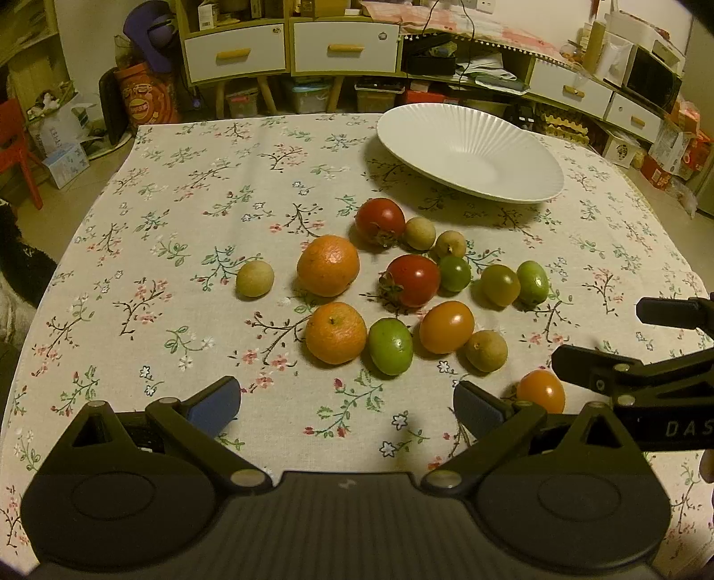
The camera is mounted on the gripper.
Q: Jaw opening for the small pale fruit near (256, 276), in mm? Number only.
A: 27
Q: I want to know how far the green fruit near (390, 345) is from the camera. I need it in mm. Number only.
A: 191
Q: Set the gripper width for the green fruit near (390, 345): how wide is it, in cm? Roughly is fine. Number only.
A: 3
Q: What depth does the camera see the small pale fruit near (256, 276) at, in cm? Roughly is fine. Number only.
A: 22
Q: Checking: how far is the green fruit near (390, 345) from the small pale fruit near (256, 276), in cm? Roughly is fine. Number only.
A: 10
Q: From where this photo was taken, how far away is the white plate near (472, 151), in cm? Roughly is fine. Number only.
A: 35
